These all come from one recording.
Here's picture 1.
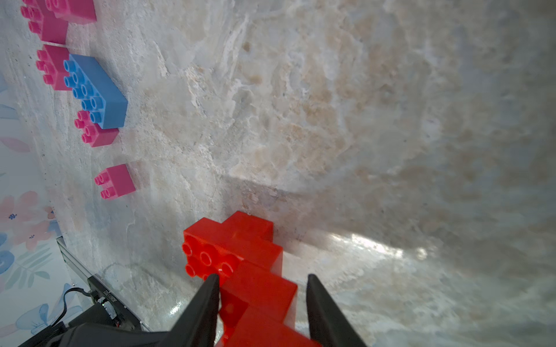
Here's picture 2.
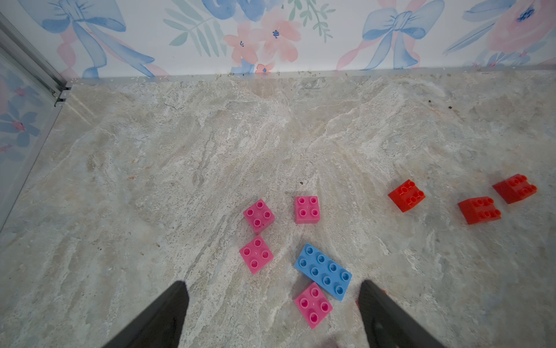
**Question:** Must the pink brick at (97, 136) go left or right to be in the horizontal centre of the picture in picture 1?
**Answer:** right

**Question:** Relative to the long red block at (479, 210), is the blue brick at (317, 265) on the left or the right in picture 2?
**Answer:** left

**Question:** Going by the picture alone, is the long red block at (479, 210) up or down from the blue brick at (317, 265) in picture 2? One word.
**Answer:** up

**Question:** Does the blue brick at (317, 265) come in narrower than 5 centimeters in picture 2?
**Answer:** yes

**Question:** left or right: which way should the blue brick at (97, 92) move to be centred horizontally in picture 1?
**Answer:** right

